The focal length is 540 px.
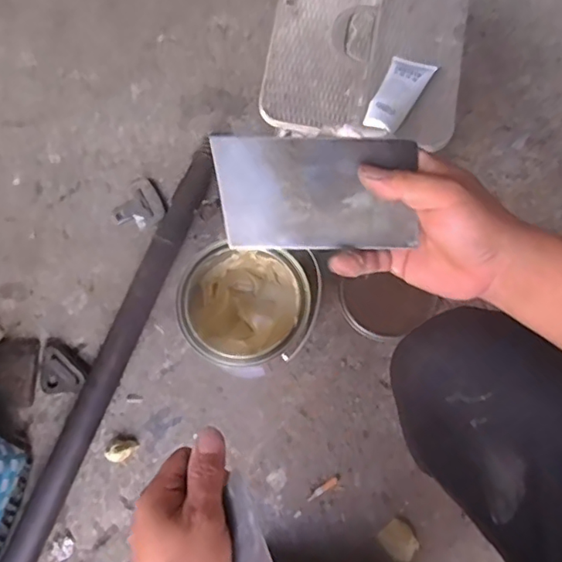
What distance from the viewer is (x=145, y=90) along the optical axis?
88.9 cm

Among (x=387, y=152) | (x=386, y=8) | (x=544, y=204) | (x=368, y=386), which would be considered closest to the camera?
(x=387, y=152)

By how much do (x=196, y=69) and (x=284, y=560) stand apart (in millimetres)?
761

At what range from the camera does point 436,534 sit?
2.362 feet

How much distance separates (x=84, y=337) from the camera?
31.35 inches

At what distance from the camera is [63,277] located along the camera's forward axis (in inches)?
32.16

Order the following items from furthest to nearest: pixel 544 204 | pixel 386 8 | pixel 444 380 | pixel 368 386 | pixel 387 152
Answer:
pixel 544 204 > pixel 368 386 > pixel 386 8 > pixel 444 380 > pixel 387 152

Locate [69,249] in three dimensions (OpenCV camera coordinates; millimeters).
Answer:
(-316, -47, 829)

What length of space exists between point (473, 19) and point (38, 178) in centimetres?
79.7

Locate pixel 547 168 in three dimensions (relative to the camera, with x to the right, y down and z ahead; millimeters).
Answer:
(439, -186, 857)

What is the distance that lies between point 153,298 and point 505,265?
0.544 m

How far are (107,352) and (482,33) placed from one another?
819 millimetres

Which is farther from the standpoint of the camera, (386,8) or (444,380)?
(386,8)

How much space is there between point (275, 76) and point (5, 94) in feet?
1.679

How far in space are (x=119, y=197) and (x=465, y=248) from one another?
25.08 inches

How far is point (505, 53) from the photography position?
0.872 m

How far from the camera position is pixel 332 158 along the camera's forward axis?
0.357m

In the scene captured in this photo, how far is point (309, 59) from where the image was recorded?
63.5 cm

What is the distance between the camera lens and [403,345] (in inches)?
19.41

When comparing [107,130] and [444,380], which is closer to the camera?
[444,380]

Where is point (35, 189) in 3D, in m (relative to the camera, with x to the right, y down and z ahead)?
(-0.376, -0.141, 0.851)

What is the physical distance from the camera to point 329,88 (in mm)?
631

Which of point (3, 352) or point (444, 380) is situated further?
point (3, 352)
